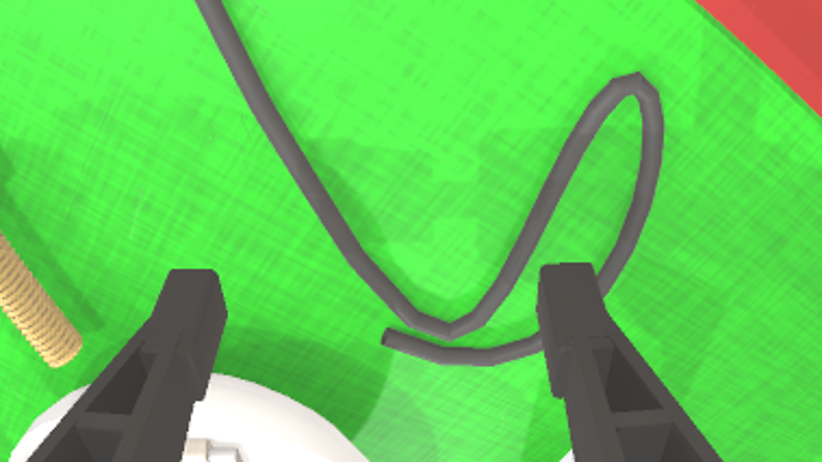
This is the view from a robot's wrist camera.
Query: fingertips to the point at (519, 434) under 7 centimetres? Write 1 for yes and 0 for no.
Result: 0
